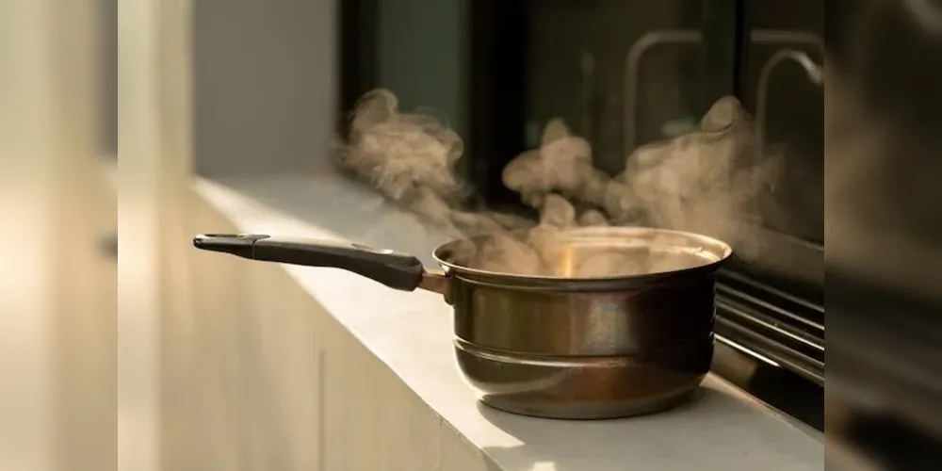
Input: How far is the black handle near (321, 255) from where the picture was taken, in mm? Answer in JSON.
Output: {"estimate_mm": 1004}
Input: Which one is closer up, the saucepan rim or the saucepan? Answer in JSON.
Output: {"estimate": "saucepan"}
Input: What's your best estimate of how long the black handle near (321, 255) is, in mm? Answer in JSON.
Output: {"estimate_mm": 141}
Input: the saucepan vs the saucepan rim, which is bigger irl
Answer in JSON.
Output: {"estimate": "saucepan"}
